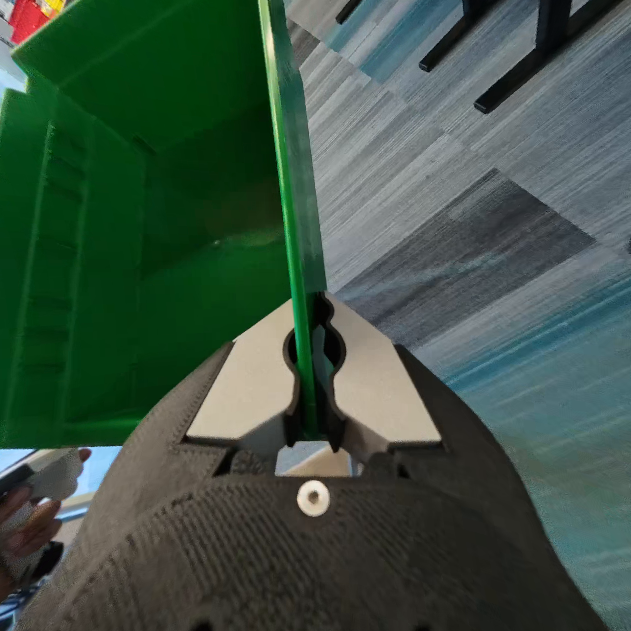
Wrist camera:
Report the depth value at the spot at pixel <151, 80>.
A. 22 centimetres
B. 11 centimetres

A

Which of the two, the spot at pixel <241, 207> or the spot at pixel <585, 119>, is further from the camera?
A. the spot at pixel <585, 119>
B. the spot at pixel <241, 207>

A

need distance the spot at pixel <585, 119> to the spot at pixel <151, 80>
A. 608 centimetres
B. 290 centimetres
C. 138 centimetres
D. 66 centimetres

C

